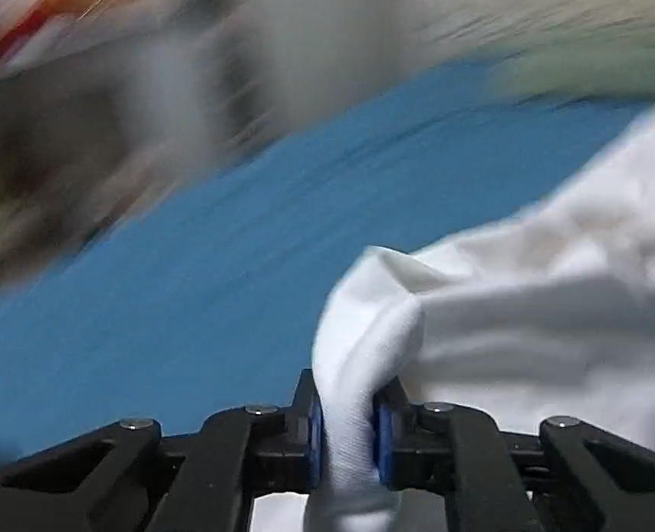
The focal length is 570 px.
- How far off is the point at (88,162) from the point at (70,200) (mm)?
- 97 mm.
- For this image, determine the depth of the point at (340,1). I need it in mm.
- 1533 mm.
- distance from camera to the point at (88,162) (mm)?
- 1183 mm.
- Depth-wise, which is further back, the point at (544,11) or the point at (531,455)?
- The point at (544,11).
